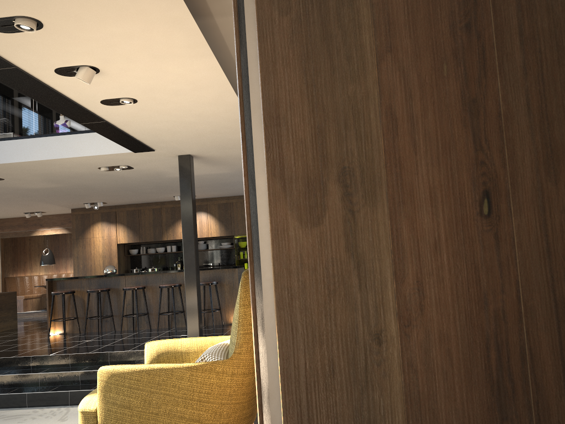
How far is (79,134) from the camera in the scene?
672cm

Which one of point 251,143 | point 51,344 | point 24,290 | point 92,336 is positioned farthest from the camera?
point 24,290

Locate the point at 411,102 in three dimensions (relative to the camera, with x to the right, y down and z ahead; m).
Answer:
(0.33, -0.29, 1.24)

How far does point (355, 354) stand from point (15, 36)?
3.16m

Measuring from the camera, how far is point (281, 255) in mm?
1246

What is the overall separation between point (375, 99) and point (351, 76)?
0.28 feet

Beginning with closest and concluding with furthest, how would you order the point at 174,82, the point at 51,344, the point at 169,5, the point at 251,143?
the point at 251,143, the point at 169,5, the point at 174,82, the point at 51,344

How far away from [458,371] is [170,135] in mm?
5232

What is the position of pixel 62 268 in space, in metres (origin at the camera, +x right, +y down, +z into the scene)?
(-6.46, 1.45, 14.38)

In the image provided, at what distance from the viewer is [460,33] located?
4.09 feet

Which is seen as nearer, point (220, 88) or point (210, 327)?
point (220, 88)

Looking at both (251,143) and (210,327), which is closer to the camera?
(251,143)

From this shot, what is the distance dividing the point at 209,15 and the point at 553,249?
3.25 m

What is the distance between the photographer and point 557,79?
1.22m

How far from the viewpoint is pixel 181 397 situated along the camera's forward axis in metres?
2.29

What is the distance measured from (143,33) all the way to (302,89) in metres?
2.41

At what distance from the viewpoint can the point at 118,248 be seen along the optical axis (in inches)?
477

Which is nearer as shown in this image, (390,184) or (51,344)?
(390,184)

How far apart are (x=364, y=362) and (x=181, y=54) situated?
3.06 m

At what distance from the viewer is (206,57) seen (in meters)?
3.72

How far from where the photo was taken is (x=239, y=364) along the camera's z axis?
2.34 meters

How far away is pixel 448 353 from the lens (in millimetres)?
1194

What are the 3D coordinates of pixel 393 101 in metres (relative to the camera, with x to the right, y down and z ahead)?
(0.28, -0.30, 1.25)
